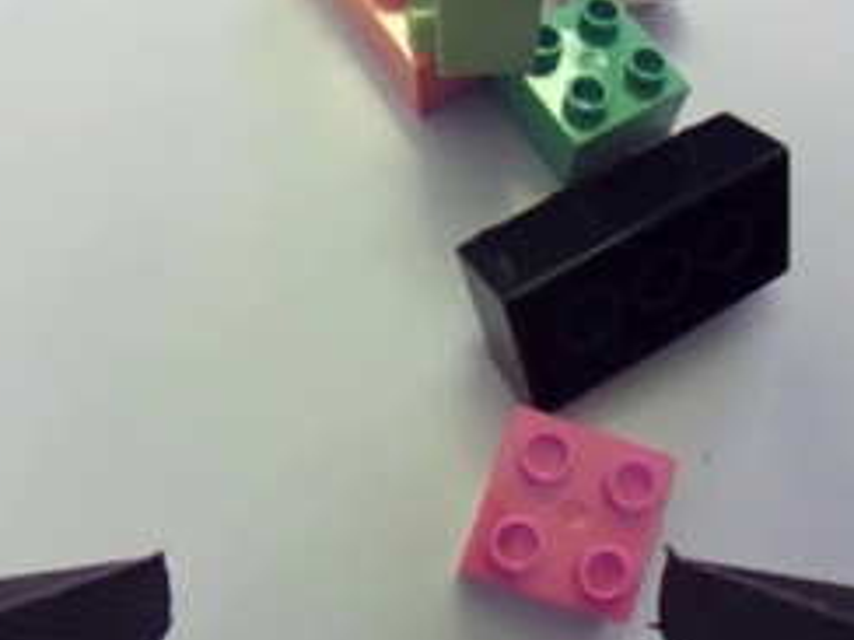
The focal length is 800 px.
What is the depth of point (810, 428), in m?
0.15
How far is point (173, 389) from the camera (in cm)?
16.2
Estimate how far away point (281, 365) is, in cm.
16.2
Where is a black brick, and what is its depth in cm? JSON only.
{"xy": [628, 257], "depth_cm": 13.3}
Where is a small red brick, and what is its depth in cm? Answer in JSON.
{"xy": [568, 512], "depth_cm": 13.4}
